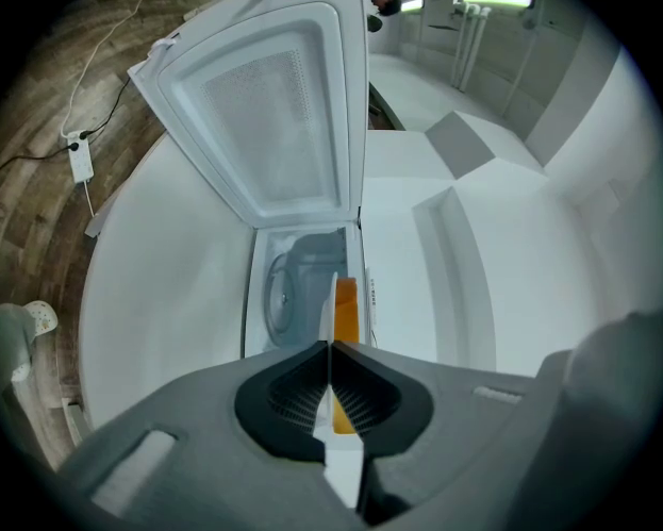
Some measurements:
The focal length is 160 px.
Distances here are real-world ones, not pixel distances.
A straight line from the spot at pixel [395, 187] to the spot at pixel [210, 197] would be 26in long.
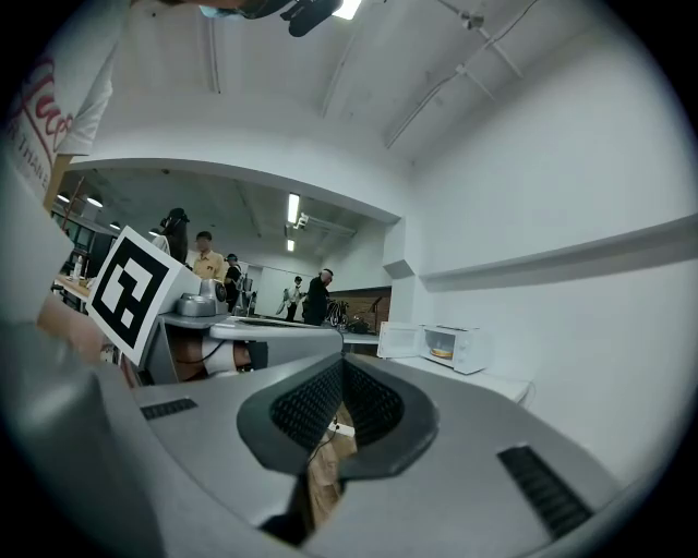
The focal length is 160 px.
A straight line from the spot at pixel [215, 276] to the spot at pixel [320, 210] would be 113in long.
